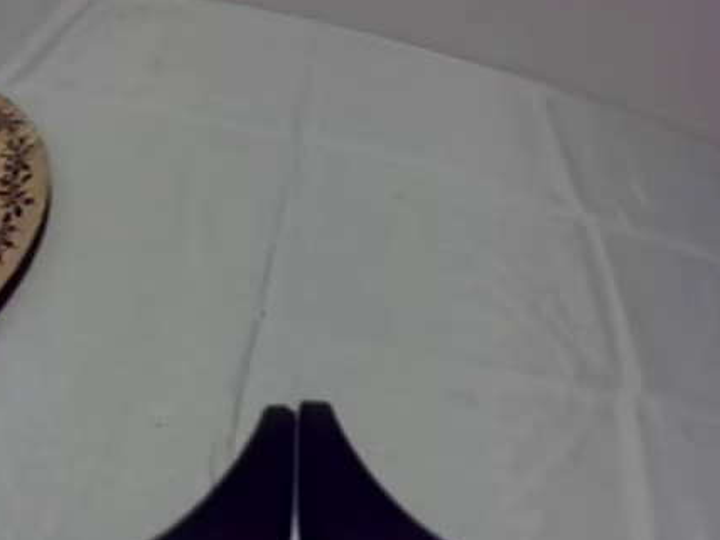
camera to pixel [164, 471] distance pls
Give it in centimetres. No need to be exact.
26
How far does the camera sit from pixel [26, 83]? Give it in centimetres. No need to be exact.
43
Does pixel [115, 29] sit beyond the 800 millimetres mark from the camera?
No
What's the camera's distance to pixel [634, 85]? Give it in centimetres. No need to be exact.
63
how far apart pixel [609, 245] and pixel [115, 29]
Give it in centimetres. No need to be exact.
44
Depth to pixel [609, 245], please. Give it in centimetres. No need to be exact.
47
